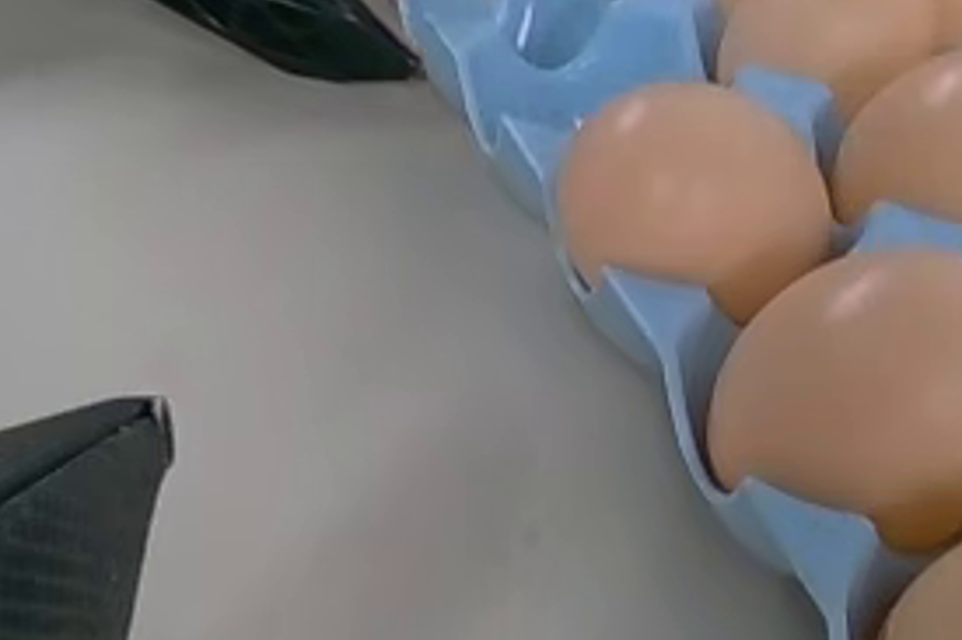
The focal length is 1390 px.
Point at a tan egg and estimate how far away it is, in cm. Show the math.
Position in the image: (879, 389)
Edge pixels: (837, 508), (934, 249)
Size in pixels = √((934 − 837)² + (508 − 249)²) = 277 px
Real size ≈ 4.0 cm
Depth = focal length × real size ÷ size in pixels = 1390 × 4.0 ÷ 277 = 20.1 cm
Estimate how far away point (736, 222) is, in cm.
22.4
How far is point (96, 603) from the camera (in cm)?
8.9
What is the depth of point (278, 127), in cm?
31.6
